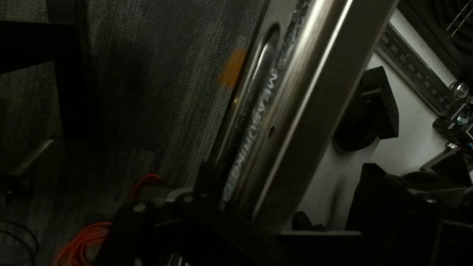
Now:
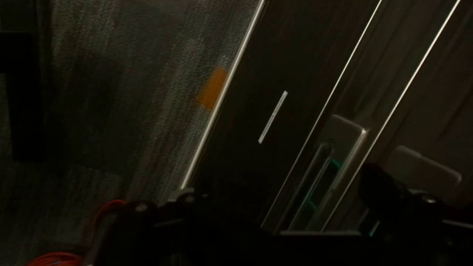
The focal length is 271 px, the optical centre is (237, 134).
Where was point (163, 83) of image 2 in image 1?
[188, 65]
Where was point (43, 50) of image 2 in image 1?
[82, 40]
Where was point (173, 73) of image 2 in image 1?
[196, 55]
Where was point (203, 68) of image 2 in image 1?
[223, 49]
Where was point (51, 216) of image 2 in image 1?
[95, 190]
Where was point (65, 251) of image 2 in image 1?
[108, 221]
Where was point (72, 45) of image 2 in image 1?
[107, 35]
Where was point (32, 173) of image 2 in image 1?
[78, 152]
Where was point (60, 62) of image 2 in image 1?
[98, 50]
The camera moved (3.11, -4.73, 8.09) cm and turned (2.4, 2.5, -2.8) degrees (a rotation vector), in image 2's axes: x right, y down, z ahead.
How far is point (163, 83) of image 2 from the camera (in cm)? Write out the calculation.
Match in image 1: (188, 65)
Lens distortion: small
With the camera's turn undone = (188, 65) rotated by (-2.4, -2.5, 2.8) degrees = (179, 74)
Disparity in x = 179 - 163 = 16 px
Pixels from centre = 179 - 237 = -58 px
Depth = (focal length * move right - pixels from centre * move ahead) / disparity = (271 * 3.11 - (-58) * 8.09) / 16 = (842.81 - (-469.22)) / 16 = 1312.03 / 16 = 82.0 cm
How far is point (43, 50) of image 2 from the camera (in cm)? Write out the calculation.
Match in image 1: (82, 40)
Lens distortion: small
With the camera's turn undone = (82, 40) rotated by (-2.4, -2.5, 2.8) degrees = (73, 43)
Disparity in x = 73 - 43 = 30 px
Pixels from centre = 73 - 237 = -164 px
Depth = (focal length * move right - pixels from centre * move ahead) / disparity = (271 * 3.11 - (-164) * 8.09) / 30 = (842.81 - (-1326.76)) / 30 = 2169.57 / 30 = 72.3 cm
